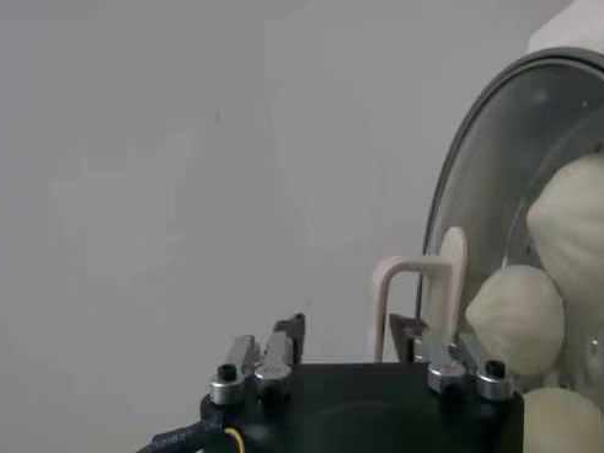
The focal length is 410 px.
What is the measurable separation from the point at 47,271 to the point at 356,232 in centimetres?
40.6

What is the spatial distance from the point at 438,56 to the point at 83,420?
668 mm

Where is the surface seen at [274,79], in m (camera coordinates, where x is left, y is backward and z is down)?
(0.033, -0.515, -0.184)

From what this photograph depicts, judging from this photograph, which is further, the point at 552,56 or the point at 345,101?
the point at 345,101

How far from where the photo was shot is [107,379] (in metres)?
0.551

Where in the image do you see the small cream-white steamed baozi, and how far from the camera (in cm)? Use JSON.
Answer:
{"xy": [603, 227], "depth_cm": 19.6}

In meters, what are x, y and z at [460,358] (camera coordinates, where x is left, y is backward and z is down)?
(-0.069, -0.171, 0.057)

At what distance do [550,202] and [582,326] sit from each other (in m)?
0.082

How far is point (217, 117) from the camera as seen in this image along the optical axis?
20.54 inches

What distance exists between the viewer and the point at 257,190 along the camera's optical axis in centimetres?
52.8

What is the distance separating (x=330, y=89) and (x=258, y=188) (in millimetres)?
155

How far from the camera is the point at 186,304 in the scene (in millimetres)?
541

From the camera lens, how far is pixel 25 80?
1.719ft

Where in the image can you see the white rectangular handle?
(418,302)

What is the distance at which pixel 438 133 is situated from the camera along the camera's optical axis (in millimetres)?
509

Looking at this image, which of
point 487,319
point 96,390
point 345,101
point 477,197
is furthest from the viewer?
point 96,390

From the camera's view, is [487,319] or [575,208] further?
[487,319]

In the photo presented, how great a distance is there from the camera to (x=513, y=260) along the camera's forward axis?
0.318 metres

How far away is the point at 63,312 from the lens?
0.545 meters
